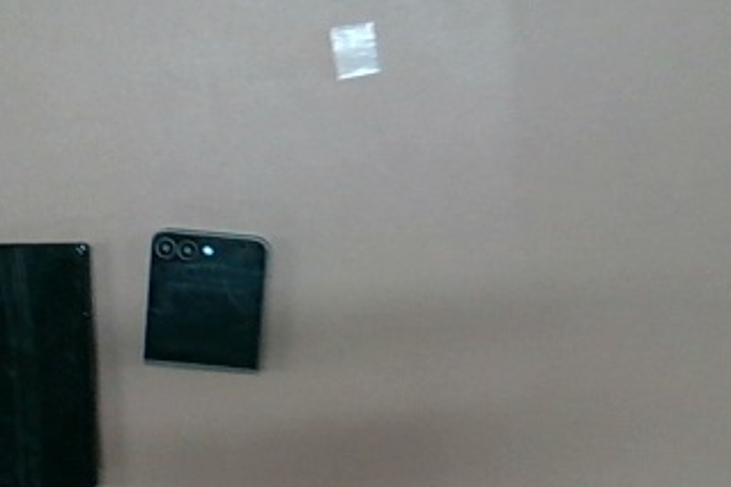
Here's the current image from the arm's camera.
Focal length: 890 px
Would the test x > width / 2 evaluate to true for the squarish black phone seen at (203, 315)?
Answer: no
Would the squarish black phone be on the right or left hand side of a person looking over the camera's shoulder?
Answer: left
